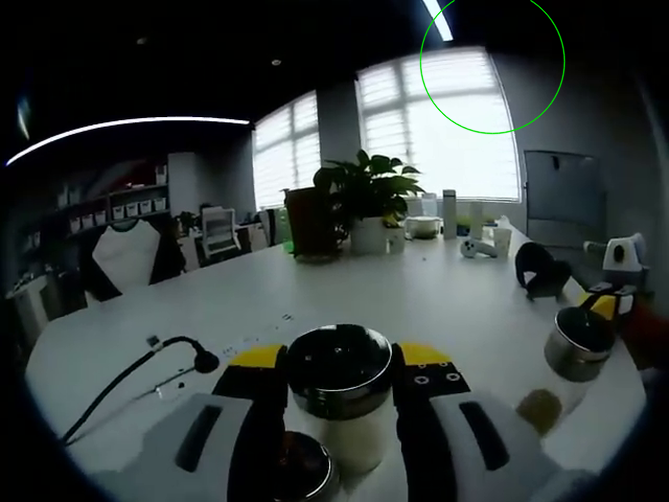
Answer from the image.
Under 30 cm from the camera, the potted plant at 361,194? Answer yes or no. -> no
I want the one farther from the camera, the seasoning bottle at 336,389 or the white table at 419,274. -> The white table is the farther one.
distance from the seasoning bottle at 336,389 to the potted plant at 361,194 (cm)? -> It's about 70.5 cm.
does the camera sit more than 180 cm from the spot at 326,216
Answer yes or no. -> no
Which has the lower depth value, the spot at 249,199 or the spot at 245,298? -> The closer one is the spot at 245,298.
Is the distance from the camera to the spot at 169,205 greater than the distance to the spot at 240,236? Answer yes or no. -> yes
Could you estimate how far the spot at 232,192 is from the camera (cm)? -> The depth is 434.0 cm.
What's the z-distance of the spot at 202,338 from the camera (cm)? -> Estimated at 29.8 cm.
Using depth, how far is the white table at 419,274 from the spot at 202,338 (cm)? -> They're about 50.4 cm apart.
